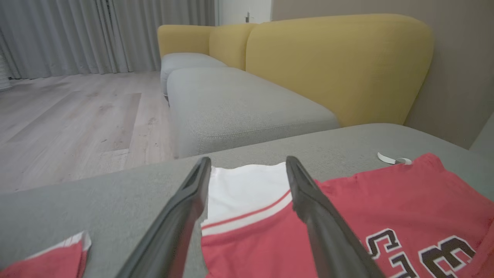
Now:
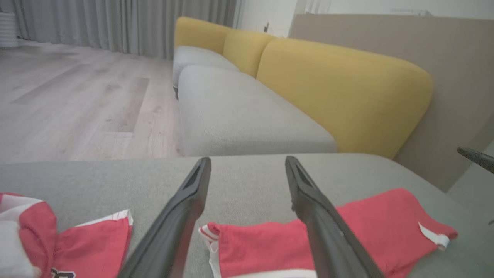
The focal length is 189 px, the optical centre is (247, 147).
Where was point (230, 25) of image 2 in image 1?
[213, 24]
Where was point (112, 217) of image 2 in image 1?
[64, 243]
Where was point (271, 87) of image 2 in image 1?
[262, 76]
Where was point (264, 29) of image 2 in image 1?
[246, 19]
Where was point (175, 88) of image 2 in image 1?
[166, 97]
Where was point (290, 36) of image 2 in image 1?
[273, 19]
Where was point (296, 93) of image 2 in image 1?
[287, 76]
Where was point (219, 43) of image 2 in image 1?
[204, 44]
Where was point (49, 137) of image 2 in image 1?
[46, 168]
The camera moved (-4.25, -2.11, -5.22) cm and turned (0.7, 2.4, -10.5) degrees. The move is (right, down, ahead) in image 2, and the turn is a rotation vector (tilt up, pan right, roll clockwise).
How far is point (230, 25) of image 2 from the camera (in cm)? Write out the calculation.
Same point in image 1: (213, 24)
Lens distortion: small
Without the rotation = (213, 24) rotated by (-0.7, -2.4, 10.5) degrees = (228, 22)
Shift in y = 22 - 25 = -3 px, too small to triangulate
Depth by eye ≈ 316.9 cm
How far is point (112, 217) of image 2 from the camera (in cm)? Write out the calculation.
Same point in image 1: (64, 243)
Lens distortion: too large to triangulate
Depth by eye ≈ 22.1 cm
